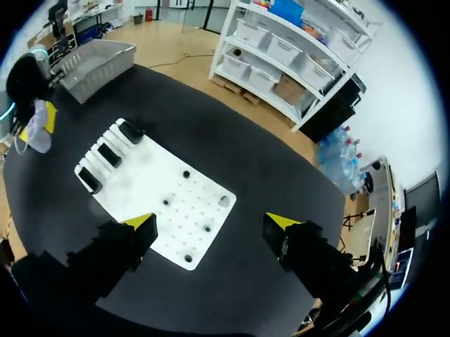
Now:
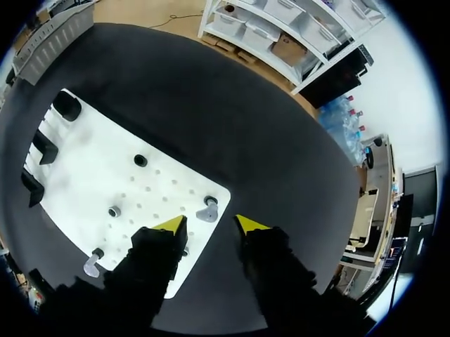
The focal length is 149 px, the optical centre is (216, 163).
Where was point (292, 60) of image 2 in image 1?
[292, 99]
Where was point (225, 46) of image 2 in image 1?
[232, 88]
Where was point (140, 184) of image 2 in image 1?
[184, 188]
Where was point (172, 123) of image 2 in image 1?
[203, 156]
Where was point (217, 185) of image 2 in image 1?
[228, 192]
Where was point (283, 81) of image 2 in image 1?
[284, 120]
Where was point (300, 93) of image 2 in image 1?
[300, 129]
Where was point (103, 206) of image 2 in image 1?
[157, 199]
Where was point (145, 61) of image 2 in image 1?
[183, 112]
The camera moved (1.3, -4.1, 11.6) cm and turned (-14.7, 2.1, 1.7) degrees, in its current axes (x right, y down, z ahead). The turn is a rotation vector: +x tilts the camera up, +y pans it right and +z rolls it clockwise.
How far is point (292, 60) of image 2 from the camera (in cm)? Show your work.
Same point in image 1: (292, 99)
Lens distortion: too large to triangulate
Estimated depth ≈ 106.0 cm
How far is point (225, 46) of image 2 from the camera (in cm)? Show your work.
Same point in image 1: (232, 88)
Lens distortion: too large to triangulate
Estimated depth ≈ 113.1 cm
